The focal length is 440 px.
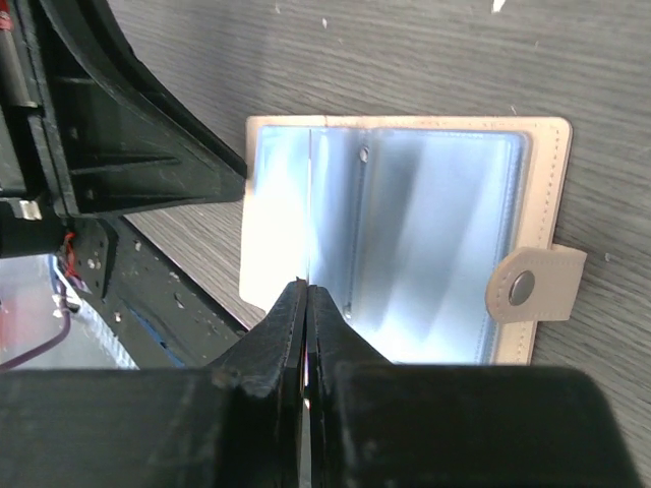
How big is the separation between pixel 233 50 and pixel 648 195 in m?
0.209

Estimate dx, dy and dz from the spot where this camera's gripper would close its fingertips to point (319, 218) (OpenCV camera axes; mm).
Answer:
(4, -29, 56)

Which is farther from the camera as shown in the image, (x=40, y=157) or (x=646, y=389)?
(x=40, y=157)

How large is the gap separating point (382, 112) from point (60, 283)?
423 millimetres

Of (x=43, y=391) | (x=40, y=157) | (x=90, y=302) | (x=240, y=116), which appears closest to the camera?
(x=43, y=391)

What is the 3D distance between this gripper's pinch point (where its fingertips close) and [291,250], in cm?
7.5

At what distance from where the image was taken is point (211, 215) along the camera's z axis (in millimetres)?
276

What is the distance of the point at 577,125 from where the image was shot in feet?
0.462

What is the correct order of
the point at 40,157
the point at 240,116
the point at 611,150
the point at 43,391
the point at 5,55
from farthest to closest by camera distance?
the point at 240,116 → the point at 40,157 → the point at 5,55 → the point at 611,150 → the point at 43,391

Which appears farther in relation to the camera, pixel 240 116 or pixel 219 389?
pixel 240 116

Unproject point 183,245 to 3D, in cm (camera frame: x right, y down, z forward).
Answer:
(-9.8, 0.1, 30.1)

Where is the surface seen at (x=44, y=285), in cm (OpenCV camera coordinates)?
(-32.9, 4.8, 50.1)

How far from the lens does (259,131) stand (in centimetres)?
22.4

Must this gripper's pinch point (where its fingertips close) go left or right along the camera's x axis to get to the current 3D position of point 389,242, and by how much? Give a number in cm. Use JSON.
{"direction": "right", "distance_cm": 3.4}

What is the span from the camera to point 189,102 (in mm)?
278

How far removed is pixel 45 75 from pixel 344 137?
12.3cm

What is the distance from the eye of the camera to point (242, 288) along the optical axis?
25.7cm

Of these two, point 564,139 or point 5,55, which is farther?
point 5,55

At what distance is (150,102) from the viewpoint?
20.1cm

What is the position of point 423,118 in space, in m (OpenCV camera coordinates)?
(0.039, -0.050, 0.174)

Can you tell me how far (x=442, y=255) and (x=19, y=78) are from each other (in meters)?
0.180

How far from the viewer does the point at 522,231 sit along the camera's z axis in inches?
6.03

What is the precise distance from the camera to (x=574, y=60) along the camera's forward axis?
0.140 m

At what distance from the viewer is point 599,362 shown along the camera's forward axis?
0.143 metres

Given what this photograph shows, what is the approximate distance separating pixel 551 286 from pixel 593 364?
38 millimetres

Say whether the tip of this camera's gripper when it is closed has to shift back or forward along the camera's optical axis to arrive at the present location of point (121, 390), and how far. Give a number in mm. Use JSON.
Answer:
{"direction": "back", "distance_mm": 116}

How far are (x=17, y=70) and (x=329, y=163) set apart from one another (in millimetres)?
129
